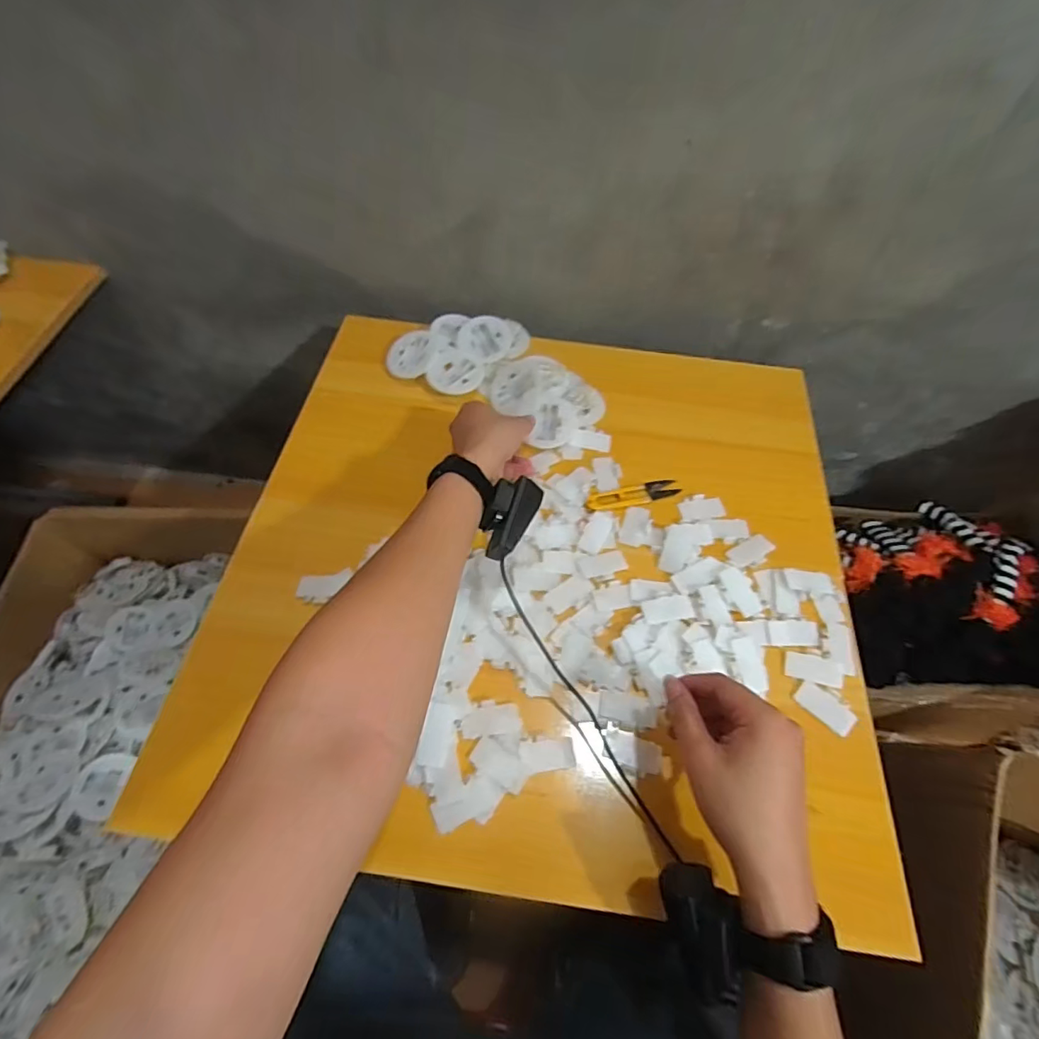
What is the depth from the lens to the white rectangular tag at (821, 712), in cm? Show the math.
Edges: (798, 686), (853, 728)
Actual size across the view ≈ 6.0 cm
Size in the image = sqrt((853 - 798)^2 + (728 - 686)^2) = 69 px
Focal length ≈ 530 px
Distance from the camera = focal length * actual size / size in the image = 530 * 6.0 / 69 = 46.1 cm
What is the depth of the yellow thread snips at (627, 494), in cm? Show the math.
Edges: (585, 507), (679, 486)
Actual size across the view ≈ 10.3 cm
Size in the image = sqrt((679 - 585)^2 + (507 - 486)^2) = 96 px
Distance from the camera = focal length * actual size / size in the image = 530 * 10.3 / 96 = 56.9 cm
